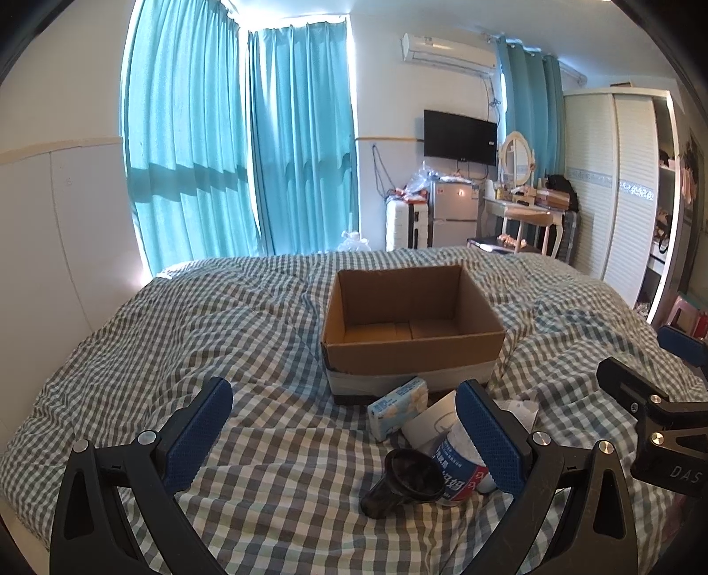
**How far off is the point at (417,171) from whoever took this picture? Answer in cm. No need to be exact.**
209cm

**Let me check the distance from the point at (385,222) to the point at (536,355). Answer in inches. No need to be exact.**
84in

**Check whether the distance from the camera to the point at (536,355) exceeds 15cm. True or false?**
true

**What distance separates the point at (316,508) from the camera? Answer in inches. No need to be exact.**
6in

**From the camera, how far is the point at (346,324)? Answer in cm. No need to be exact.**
49cm

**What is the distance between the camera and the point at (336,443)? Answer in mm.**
249mm

